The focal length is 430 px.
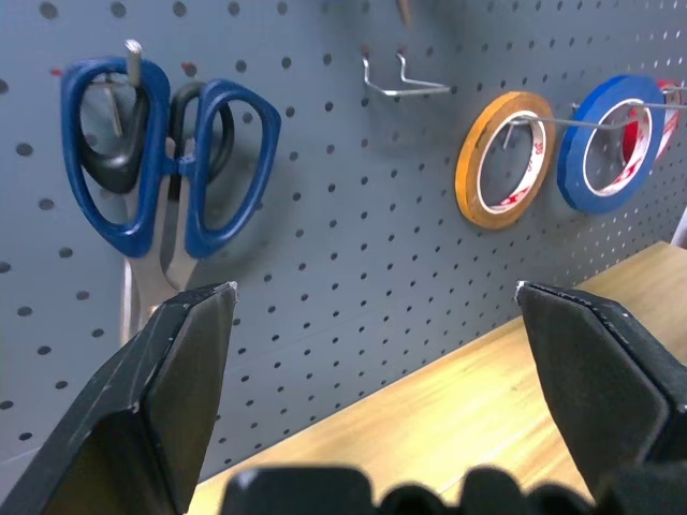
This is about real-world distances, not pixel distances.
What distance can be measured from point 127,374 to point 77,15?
165 millimetres

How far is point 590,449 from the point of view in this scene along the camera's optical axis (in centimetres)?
7.8

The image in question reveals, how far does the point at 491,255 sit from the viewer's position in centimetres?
37.8

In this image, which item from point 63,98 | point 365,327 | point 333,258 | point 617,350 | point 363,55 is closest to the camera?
point 617,350

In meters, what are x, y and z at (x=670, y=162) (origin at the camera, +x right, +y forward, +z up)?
(0.388, 0.494, 0.117)

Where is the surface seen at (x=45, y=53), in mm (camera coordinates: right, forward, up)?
(-115, 163, 81)

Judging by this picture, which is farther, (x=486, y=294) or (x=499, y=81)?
(x=486, y=294)

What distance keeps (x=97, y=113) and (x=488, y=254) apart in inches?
12.29

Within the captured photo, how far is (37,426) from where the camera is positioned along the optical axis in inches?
9.12

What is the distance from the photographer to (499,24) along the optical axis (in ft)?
0.89

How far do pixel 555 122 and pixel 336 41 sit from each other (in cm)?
20.9

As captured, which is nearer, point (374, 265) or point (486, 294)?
point (374, 265)

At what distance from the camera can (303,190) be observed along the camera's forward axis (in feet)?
0.81

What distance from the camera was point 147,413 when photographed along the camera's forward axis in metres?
0.06

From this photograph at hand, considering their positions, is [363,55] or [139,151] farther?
[363,55]

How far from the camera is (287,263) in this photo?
10.43 inches

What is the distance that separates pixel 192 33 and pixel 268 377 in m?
0.22

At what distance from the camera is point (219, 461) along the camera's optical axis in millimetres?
311

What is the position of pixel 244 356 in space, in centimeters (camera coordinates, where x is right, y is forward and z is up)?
(-6.5, 28.0, -6.4)

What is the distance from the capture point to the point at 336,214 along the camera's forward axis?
0.878 feet

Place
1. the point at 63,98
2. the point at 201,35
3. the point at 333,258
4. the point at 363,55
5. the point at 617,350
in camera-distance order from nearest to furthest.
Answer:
the point at 617,350, the point at 63,98, the point at 201,35, the point at 363,55, the point at 333,258

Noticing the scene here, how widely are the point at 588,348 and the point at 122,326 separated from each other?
20.5 centimetres

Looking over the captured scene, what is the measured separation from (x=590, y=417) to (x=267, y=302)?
0.703 ft
